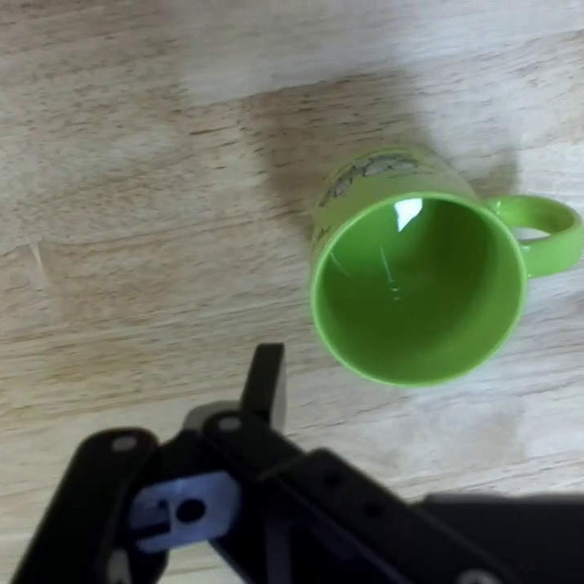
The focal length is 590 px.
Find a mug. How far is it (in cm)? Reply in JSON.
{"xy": [425, 266], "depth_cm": 32.3}
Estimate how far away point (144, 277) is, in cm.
32.8
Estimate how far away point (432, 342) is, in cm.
27.5
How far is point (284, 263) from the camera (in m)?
0.33
